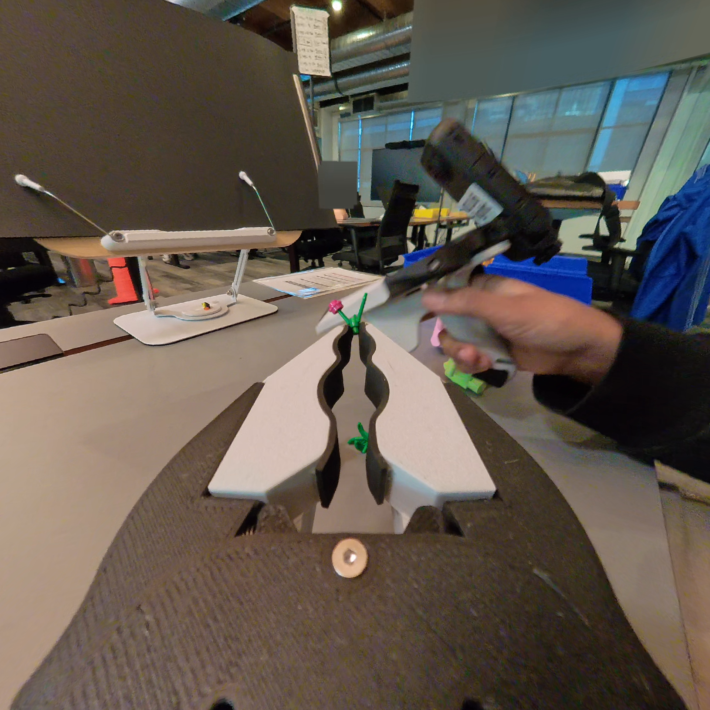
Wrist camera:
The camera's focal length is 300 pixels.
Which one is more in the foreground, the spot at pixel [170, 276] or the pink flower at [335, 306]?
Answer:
Closer: the pink flower at [335, 306]
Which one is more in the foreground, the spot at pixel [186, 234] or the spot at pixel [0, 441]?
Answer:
Closer: the spot at pixel [0, 441]
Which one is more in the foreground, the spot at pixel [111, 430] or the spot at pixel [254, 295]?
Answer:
Closer: the spot at pixel [111, 430]
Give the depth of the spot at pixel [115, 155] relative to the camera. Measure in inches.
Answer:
The depth is 13.7 inches.
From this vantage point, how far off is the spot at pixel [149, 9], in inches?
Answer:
About 14.7 inches.
